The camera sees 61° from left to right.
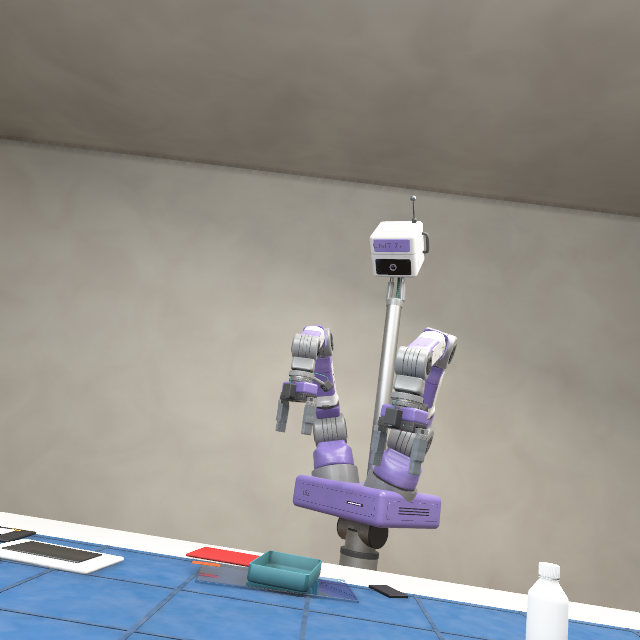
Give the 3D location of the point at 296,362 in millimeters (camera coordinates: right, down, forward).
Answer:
(-63, 115, 1474)

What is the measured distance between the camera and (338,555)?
9.266 feet

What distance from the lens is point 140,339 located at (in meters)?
3.12

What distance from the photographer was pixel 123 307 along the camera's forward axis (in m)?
3.16

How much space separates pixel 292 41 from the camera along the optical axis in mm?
2258

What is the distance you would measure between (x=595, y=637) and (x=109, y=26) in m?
2.65

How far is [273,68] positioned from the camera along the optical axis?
2.44 meters

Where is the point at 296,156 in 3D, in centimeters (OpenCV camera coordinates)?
(-13.5, -93.9, 313.7)

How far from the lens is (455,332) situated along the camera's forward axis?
309.7cm

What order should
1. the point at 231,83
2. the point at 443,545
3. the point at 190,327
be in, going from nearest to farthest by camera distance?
the point at 231,83 → the point at 443,545 → the point at 190,327

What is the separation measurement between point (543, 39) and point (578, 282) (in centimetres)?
152.7

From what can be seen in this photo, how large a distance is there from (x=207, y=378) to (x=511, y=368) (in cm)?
169.7

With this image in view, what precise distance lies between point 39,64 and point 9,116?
67.7 centimetres

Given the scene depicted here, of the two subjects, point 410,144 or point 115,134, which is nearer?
point 410,144

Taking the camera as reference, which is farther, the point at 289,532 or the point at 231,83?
the point at 289,532

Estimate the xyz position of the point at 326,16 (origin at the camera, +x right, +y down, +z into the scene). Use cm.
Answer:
(2.5, -116.8, 210.3)

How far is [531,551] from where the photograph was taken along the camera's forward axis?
2.81 metres

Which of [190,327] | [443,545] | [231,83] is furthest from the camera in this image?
[190,327]

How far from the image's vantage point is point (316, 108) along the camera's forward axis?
8.772ft

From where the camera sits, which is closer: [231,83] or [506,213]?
[231,83]

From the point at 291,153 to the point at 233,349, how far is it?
1163mm

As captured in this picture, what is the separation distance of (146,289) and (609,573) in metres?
2.92

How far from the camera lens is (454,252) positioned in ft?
10.54
